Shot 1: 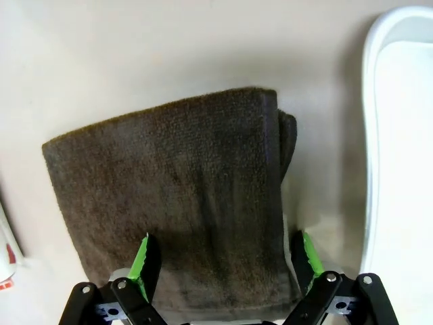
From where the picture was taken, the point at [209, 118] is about 12.4 cm away.
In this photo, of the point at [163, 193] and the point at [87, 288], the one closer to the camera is the point at [87, 288].
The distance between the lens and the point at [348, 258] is 14.4 cm.
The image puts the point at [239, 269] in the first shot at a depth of 14.2 cm.
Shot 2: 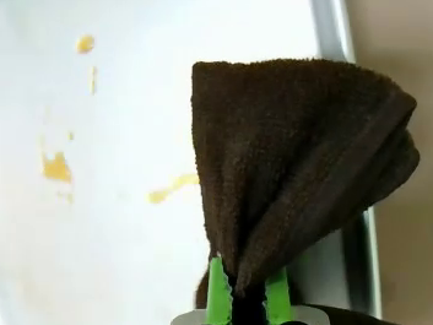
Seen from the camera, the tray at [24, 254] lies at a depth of 29.4 cm.
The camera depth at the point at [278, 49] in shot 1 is 11.8 cm.
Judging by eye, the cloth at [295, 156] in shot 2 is 12.2 cm from the camera.
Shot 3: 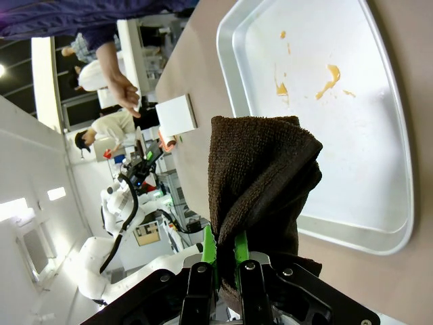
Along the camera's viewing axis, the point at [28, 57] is 430.1 cm out.
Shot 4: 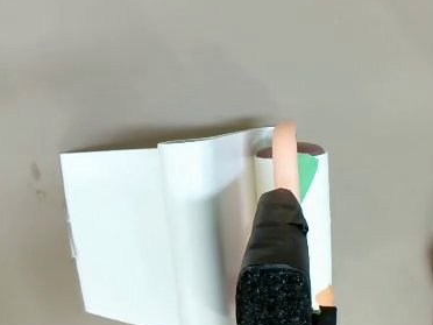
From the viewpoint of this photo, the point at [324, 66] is 29.0 cm away.
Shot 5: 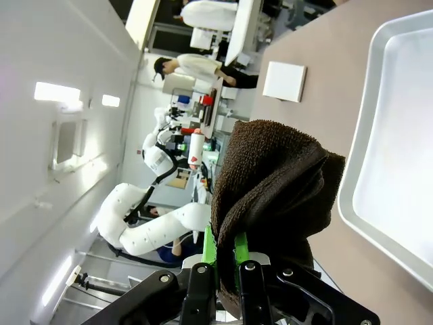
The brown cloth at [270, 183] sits 11.5 cm from the camera.
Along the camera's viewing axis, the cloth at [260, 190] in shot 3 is 12.4 cm out.
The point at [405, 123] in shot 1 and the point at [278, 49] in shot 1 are 8.9 cm apart.
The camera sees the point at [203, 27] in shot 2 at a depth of 22.8 cm.
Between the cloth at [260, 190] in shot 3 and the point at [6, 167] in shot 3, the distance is 337.8 cm.
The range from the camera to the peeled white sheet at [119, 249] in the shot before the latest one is 22.3 cm.
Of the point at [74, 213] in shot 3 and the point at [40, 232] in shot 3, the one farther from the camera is the point at [74, 213] in shot 3.
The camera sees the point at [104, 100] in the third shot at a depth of 424.5 cm.
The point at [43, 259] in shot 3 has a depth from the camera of 252.3 cm.
